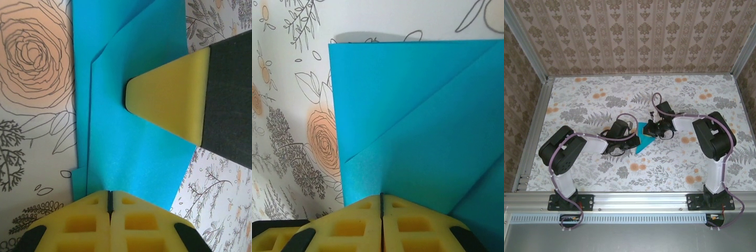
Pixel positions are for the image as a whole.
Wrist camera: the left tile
### Side offset from my fingertips to the paper located at (135, 158)?
Right by 1.4 centimetres.

### From where this photo was taken, how far away is the paper located at (135, 158)?
Approx. 10.7 centimetres.

